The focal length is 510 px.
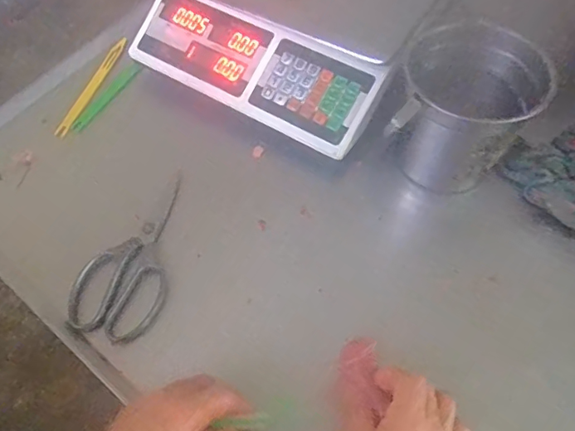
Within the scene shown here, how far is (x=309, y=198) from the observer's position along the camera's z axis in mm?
590

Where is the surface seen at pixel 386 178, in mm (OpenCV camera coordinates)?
(114, -43, 603)

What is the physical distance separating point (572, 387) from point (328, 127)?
35.2 centimetres

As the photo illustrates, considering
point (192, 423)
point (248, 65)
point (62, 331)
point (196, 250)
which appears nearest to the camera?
point (192, 423)

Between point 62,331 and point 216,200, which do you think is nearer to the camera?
point 62,331

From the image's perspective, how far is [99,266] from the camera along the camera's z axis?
1.757ft

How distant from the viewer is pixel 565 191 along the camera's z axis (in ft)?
1.783

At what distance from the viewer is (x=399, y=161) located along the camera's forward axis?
0.598 metres

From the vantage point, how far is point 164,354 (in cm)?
52.4

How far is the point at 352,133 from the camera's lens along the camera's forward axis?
57.3 cm

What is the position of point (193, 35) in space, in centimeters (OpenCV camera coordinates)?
(-11.9, -22.8, 63.6)

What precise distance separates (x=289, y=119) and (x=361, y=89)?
0.286 feet

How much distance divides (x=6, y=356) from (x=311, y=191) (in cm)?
103.9

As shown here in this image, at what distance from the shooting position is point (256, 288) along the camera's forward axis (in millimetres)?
577

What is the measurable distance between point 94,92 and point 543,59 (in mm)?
523

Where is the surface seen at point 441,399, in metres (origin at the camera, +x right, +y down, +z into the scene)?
(0.124, 0.148, 0.420)

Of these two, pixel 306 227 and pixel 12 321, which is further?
pixel 12 321

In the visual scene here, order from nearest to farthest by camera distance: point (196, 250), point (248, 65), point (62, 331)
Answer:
point (62, 331) → point (196, 250) → point (248, 65)

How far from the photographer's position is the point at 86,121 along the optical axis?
2.113 feet

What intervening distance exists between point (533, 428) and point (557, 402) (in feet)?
0.111

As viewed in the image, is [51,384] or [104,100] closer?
[104,100]

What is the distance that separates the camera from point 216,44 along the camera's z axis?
24.74 inches

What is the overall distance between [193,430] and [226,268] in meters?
0.216
